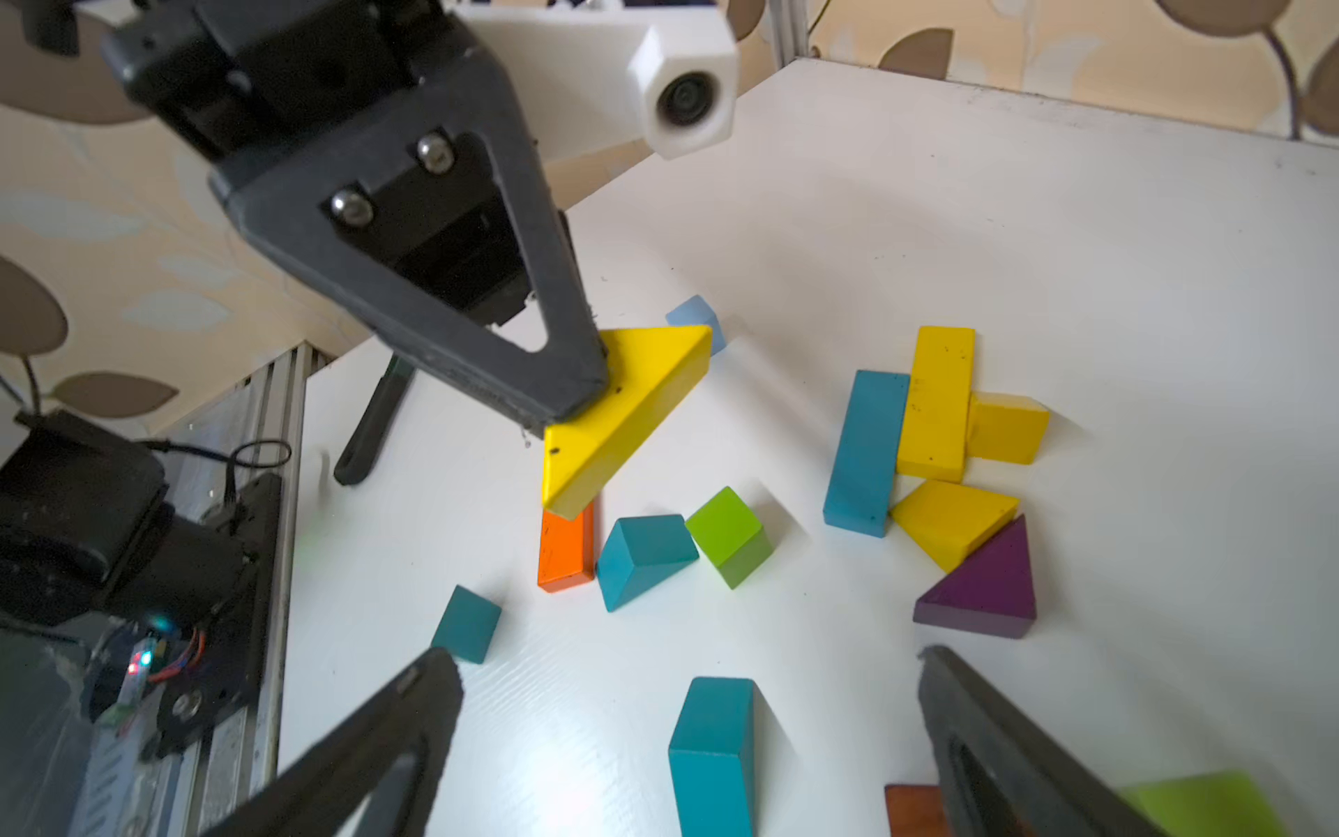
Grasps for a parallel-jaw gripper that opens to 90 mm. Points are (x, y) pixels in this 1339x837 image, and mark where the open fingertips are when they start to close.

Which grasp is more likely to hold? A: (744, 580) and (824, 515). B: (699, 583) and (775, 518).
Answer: B

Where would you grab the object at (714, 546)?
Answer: [[694, 578], [770, 511]]

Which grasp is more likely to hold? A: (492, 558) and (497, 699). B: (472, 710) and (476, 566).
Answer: B

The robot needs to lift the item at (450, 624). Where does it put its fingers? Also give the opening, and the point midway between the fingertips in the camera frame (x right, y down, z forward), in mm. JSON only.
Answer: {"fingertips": [[437, 655], [520, 585]], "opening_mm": 56, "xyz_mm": [-116, 113, 270]}

